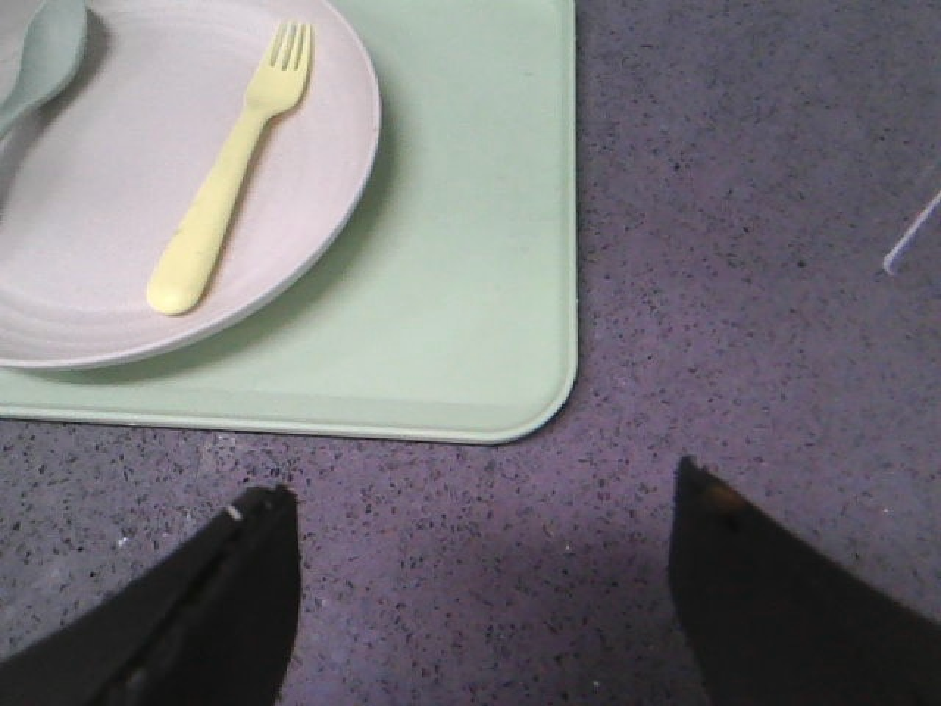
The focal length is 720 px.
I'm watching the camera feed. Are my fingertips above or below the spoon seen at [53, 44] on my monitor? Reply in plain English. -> The fingertips appear below the spoon seen at [53, 44] in the picture.
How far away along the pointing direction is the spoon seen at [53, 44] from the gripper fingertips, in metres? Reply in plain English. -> The spoon seen at [53, 44]: 0.270 m.
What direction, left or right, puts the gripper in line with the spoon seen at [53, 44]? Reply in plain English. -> Left for the spoon seen at [53, 44].
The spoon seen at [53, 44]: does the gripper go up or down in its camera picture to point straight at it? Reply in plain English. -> Needs to go up.
